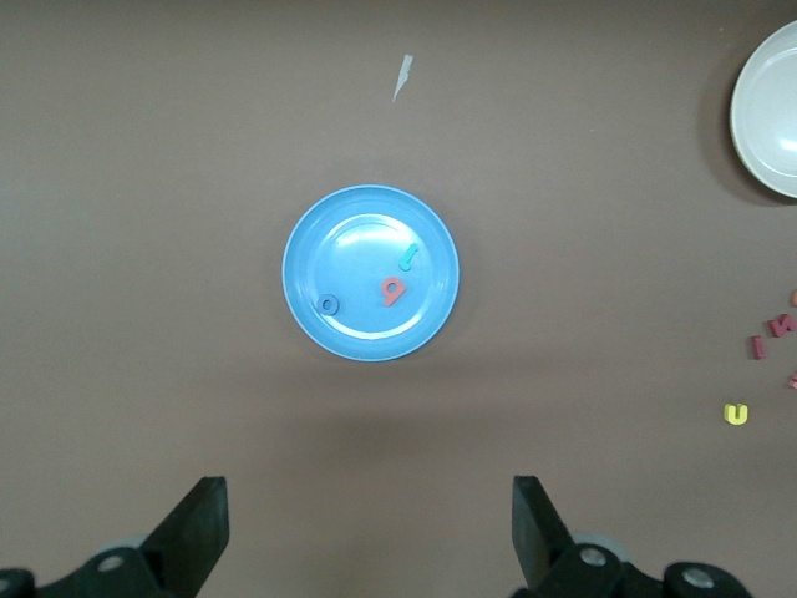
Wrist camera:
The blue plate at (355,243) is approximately 19.9 cm in width.
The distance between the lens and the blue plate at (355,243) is 55.4 cm.
